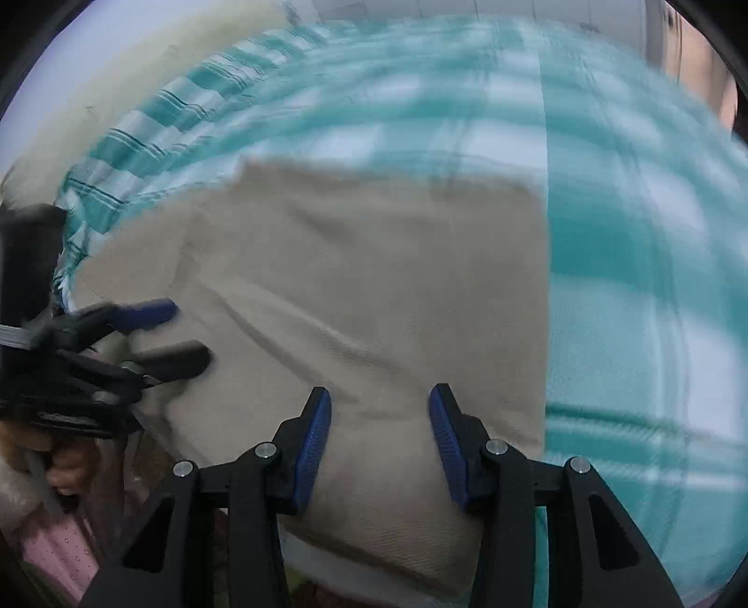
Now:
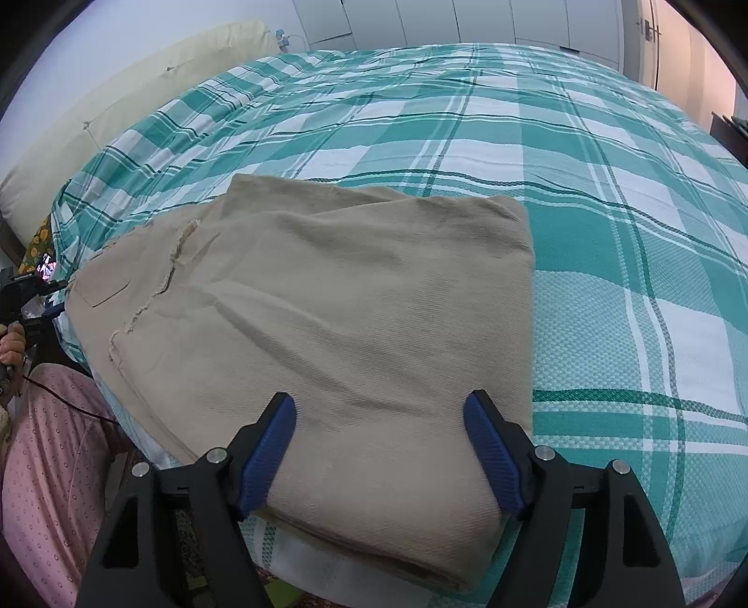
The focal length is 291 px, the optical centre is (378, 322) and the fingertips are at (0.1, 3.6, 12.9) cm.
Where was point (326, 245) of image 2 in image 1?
[335, 233]
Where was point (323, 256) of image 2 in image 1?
[331, 247]
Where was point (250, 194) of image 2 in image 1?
[257, 174]
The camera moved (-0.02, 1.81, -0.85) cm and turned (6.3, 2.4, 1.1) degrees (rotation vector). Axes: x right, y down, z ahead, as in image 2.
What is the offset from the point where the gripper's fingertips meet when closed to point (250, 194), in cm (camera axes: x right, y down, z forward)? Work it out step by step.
Same point in image 1: (257, 174)
Lens distortion: too large to triangulate
Depth by eye: about 24.6 cm
Right of the camera: about -12.6 cm
Down from the camera: about -12.5 cm
From the fingertips = (right, down, depth) - fingertips = (-12.6, -12.5, 24.6) - (0.1, 3.6, 12.9) = (-12.7, -16.1, 11.7) cm
Between the fingers? no
